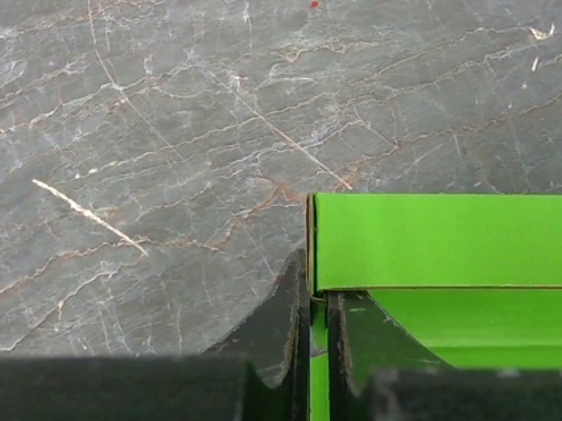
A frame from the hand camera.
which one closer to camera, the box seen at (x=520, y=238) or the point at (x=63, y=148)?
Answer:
The box seen at (x=520, y=238).
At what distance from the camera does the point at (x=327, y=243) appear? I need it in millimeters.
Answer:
About 115mm.
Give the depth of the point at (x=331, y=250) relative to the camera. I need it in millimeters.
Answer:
About 114mm.
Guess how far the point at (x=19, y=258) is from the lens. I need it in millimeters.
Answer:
About 229mm.
